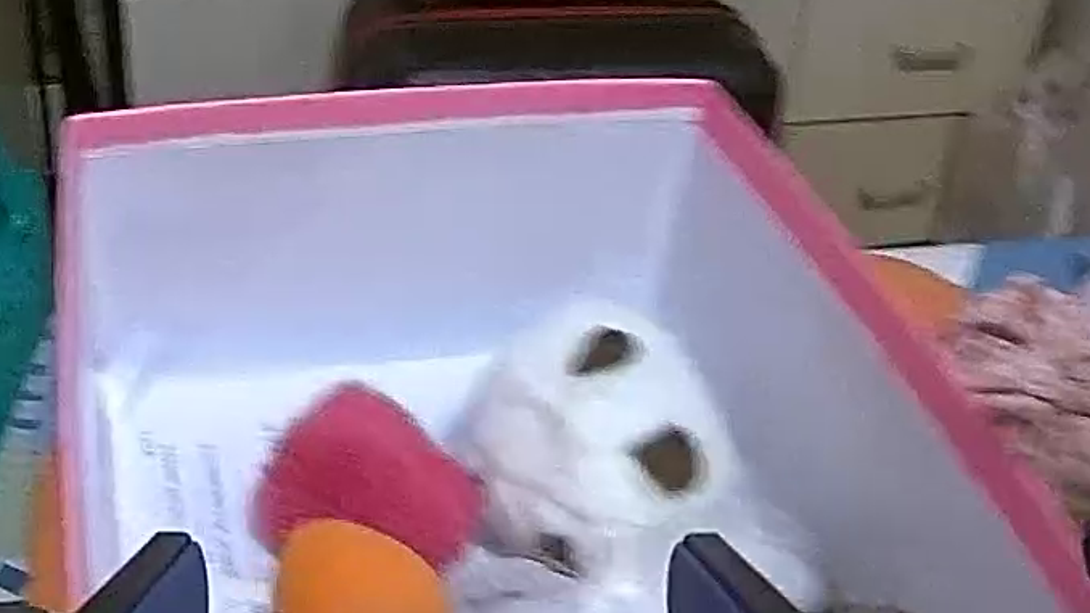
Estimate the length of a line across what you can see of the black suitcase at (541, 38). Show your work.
Actual span ≈ 36.2 cm
Opposite edges: (346, 17), (773, 63)
Span in the image = sqrt((773 - 346)^2 + (63 - 17)^2) = 429 px
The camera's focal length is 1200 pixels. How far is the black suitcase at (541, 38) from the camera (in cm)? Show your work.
Depth = focal length * actual span / span in the image = 1200 * 36.2 / 429 = 101.3 cm
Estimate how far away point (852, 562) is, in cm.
31.8
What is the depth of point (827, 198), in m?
1.37
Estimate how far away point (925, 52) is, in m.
1.27
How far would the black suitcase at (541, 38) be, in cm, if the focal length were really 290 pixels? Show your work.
Depth = focal length * actual span / span in the image = 290 * 36.2 / 429 = 24.5 cm
